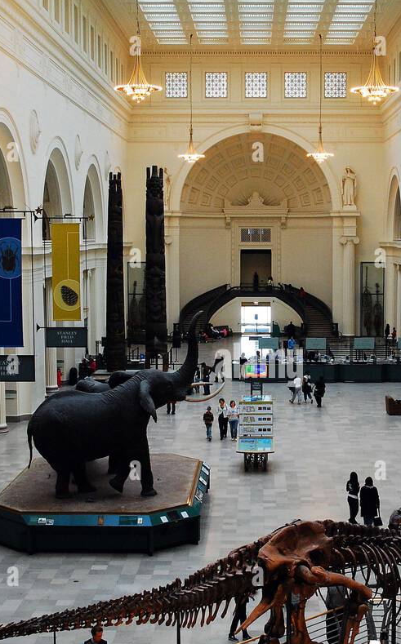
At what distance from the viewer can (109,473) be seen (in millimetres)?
16456

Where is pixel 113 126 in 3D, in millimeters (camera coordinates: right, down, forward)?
(-3171, -7101, 39492)

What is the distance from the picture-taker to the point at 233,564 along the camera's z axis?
8304 millimetres

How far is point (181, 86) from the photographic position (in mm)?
43365

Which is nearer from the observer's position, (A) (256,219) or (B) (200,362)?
(B) (200,362)

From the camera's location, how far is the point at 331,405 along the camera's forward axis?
28926 millimetres

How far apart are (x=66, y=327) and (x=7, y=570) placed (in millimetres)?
9220

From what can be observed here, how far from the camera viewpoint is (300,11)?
122 ft

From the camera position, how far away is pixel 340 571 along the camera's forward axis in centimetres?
871

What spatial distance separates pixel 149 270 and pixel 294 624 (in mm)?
14712

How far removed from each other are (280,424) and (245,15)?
58.9 feet

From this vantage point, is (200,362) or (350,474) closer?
(350,474)

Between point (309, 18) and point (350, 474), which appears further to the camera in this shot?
point (309, 18)

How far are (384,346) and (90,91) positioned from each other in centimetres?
1356

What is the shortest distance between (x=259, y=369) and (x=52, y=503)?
11952 millimetres

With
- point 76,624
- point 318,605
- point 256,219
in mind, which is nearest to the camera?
point 76,624

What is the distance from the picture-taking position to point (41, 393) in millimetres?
27238

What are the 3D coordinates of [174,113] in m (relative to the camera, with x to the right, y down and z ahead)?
(-1.03, -8.35, 43.39)

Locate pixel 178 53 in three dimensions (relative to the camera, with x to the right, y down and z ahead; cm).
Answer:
(-85, -1067, 4316)

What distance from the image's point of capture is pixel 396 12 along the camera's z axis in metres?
36.6

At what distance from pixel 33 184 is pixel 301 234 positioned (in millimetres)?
21871

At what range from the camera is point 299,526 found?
847cm

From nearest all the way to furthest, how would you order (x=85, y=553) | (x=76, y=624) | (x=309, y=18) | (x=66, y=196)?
(x=76, y=624) → (x=85, y=553) → (x=66, y=196) → (x=309, y=18)
